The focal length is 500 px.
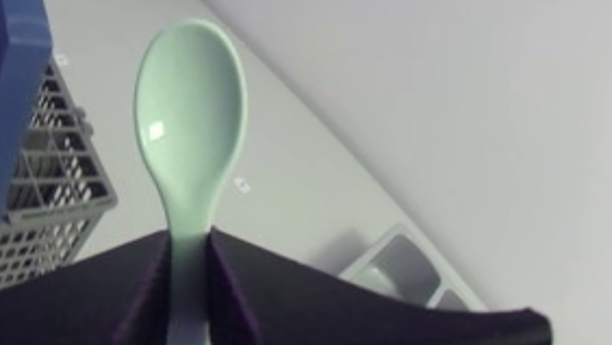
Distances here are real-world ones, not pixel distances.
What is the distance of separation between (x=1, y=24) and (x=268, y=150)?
18.61 inches

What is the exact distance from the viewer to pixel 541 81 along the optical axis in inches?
23.79

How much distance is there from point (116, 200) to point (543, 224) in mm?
599

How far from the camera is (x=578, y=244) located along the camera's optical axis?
24.46 inches

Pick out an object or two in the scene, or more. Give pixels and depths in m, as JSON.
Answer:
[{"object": "smooth pale-green plastic spoon", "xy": [189, 129], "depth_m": 0.108}]

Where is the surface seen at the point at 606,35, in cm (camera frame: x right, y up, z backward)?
(40.7, 15.8, -54.7)

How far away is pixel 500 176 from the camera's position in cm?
65.8

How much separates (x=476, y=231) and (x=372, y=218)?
17.2 cm

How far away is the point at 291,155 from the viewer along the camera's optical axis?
62.5 cm

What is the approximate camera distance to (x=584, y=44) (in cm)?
56.4

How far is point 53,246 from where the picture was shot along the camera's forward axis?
22.9cm

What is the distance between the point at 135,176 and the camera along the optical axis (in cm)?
42.1

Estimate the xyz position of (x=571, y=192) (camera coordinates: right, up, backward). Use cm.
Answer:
(37.1, -3.7, -61.4)

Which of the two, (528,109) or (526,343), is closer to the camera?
(526,343)

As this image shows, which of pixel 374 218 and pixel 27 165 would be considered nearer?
pixel 27 165

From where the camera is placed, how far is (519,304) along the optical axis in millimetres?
676

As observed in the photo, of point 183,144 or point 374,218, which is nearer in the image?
point 183,144

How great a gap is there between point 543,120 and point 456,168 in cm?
14.3
